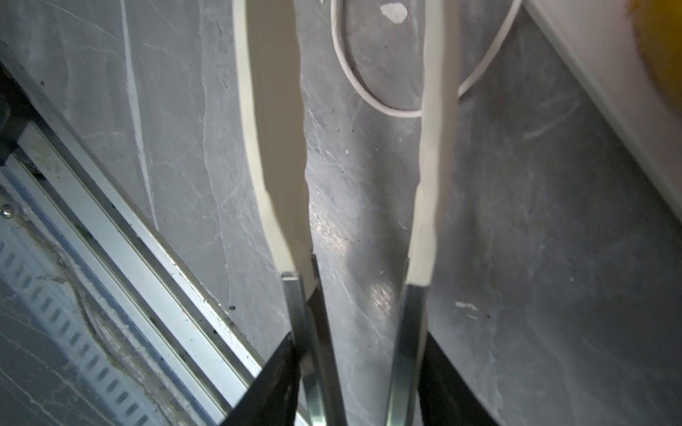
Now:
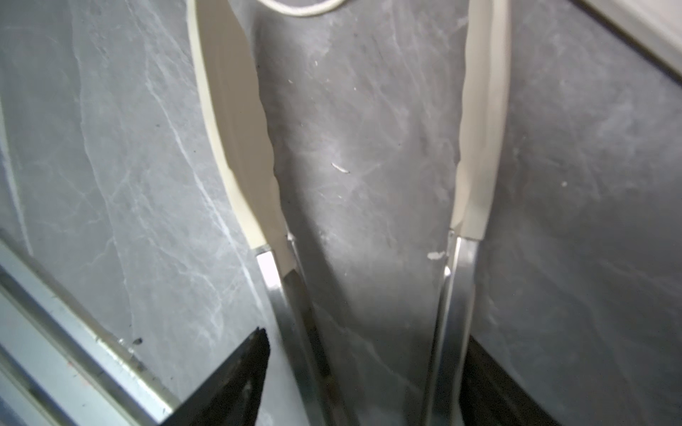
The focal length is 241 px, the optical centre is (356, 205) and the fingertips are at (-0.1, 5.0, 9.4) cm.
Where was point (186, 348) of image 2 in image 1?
[267, 321]
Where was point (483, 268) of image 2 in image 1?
[493, 322]
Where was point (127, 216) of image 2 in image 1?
[233, 220]
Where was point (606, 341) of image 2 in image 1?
[567, 388]
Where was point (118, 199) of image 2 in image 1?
[227, 205]
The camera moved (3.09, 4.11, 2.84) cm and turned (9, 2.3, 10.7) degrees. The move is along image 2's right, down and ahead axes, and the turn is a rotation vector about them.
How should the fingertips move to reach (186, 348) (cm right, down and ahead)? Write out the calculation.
Same point in image 1: (267, 321)
Lens distortion: small
Corrected for the turn = (267, 321) rotated by (-9, -2.3, -10.7) degrees = (276, 392)
Parallax in x = 276 − 186 = 90 px
Pixels from centre = 276 − 356 = -80 px
Depth = (focal length × move right − pixels from centre × move ahead) / parallax = (241 × 3.09 − (-80) × 2.84) / 90 = (744.69 − (-227.2)) / 90 = 971.89 / 90 = 10.8 cm
Right of the camera ≈ -7.7 cm
Down from the camera ≈ 6.1 cm
Offset = (right, down, depth) − fingertips = (-7.7, 6.1, 10.8) − (-0.1, 5.0, 9.4) = (-7.6, 1.1, 1.4) cm
Between the fingers? no
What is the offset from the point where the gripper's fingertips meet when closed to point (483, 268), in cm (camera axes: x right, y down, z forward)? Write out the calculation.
Same point in image 1: (493, 322)
Lens distortion: small, but non-square pixels can throw off triangulation
Depth by eye ≈ 9.5 cm
Right of the camera ≈ 5.0 cm
Down from the camera ≈ 2.3 cm
Offset = (right, down, depth) − fingertips = (5.0, 2.3, 9.5) − (-0.1, 5.0, 9.4) = (5.1, -2.7, 0.1) cm
Between the fingers? no
